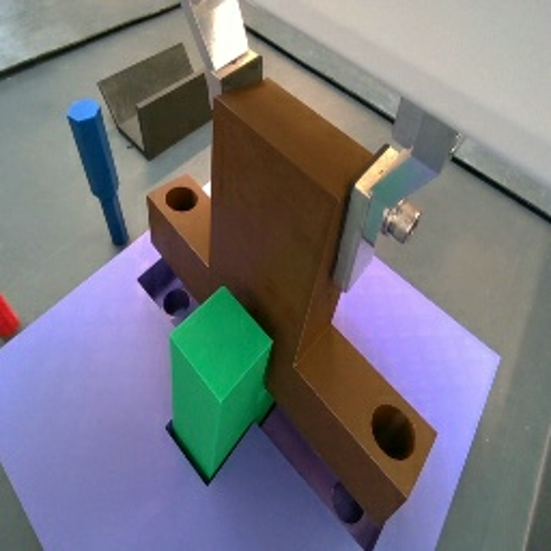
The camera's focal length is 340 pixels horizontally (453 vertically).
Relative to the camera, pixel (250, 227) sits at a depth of 14.3 cm.
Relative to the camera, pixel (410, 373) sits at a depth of 20.8 cm.
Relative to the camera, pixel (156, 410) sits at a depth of 18.5 cm.
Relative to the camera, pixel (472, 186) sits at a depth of 38.9 cm.
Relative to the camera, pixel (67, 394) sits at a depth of 18.6 cm.
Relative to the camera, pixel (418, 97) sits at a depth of 6.7 cm.
